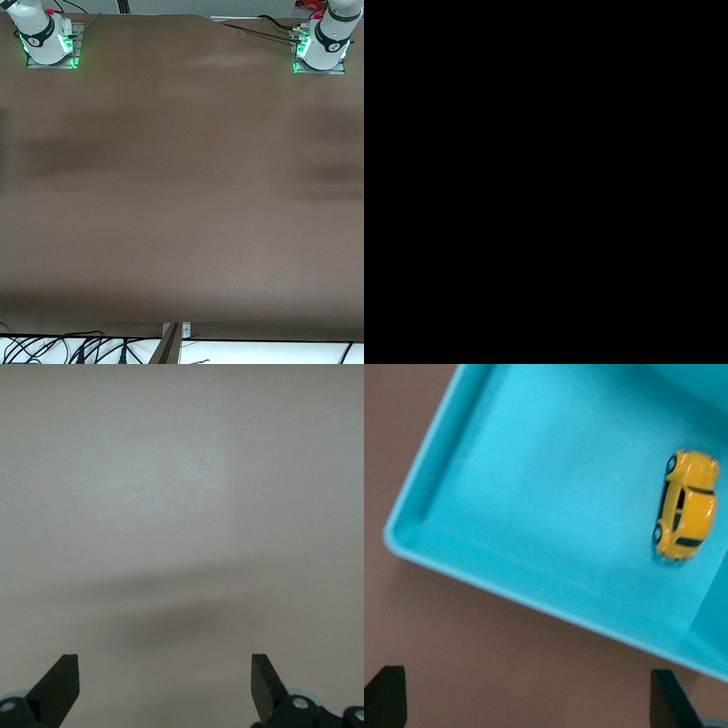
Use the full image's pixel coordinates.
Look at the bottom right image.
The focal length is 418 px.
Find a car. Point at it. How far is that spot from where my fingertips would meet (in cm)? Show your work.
Where the fingertips would meet: at (532, 677), depth ≈ 16.4 cm
Car: at (687, 506), depth ≈ 38.6 cm
Forward = object depth - fingertip depth = 38.6 - 16.4 = 22.2 cm
Right of the fingertips ≈ 12.9 cm
Down from the fingertips ≈ -7.8 cm
Straight-line distance = sqrt(forward^2 + right^2 + down^2) = sqrt(22.2^2 + 12.9^2 + (-7.8)^2) = 26.8 cm
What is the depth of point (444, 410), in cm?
26.2
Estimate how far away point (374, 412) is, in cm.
34.5
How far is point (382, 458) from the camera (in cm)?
35.1
